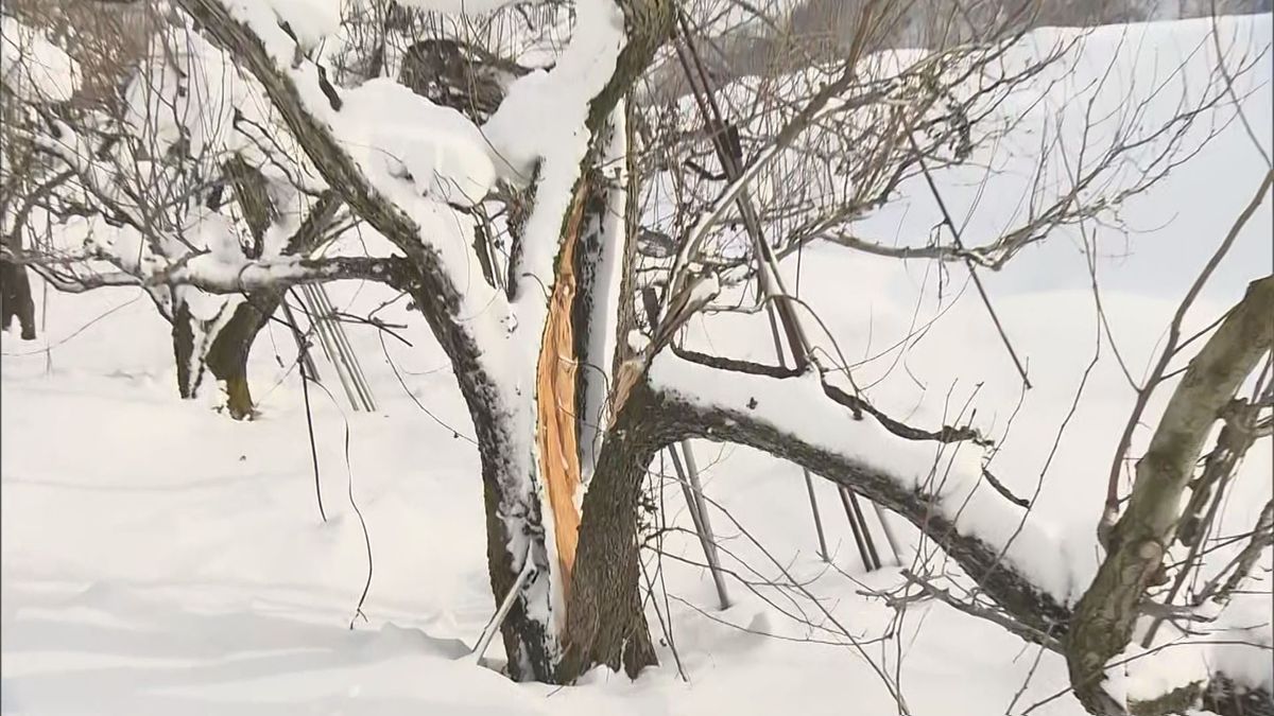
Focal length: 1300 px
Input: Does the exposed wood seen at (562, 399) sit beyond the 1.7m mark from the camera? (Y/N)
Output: Y
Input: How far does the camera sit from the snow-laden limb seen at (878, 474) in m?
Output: approx. 3.38m
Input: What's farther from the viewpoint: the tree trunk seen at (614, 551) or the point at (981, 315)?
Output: the point at (981, 315)
